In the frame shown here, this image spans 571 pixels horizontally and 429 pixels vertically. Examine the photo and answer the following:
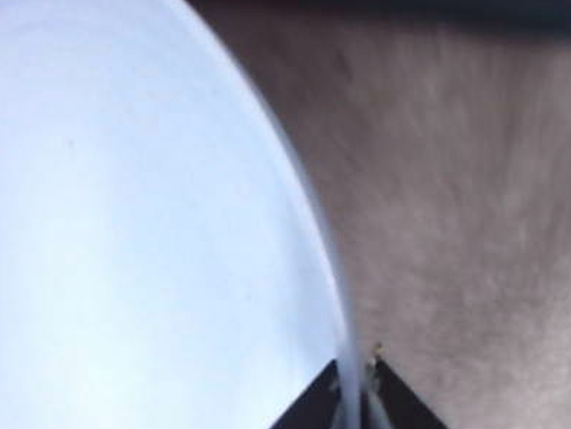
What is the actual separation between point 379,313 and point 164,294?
0.254 ft

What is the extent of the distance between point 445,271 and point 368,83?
0.217 ft

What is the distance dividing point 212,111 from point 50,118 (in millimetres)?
54

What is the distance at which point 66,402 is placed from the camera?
0.194 metres

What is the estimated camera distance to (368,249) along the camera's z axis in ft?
0.710

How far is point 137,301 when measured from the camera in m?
0.176

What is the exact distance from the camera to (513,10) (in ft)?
0.632

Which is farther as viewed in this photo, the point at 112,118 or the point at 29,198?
the point at 29,198

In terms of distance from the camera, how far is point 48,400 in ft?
0.648

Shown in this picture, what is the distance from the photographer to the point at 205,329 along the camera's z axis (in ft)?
0.541

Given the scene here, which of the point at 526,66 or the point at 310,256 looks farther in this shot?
the point at 526,66

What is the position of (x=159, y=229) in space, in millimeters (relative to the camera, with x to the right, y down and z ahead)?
(-31, 4, 167)

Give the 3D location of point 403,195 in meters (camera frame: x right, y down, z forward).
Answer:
(0.038, -0.006, 0.212)

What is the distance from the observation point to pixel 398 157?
21.2 cm

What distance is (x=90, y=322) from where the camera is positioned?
18.6 centimetres

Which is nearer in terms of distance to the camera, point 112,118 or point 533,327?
point 112,118

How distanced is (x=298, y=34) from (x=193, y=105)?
0.299ft
